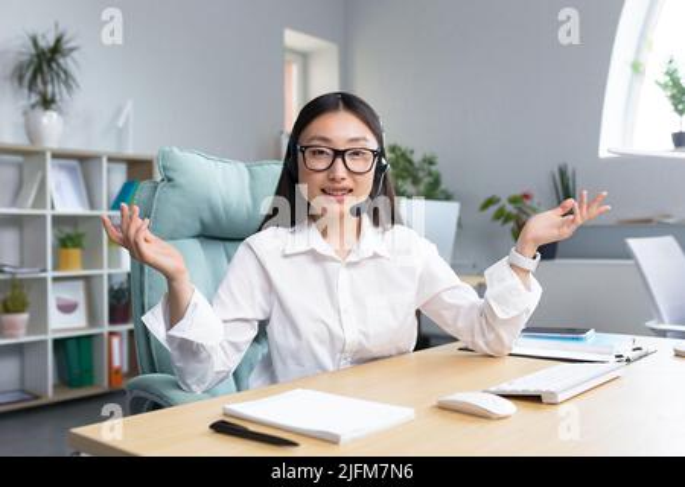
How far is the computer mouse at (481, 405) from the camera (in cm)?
95.1
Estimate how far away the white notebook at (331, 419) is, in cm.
91.4
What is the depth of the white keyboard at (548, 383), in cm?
109.8
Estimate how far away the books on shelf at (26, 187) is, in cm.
353.5
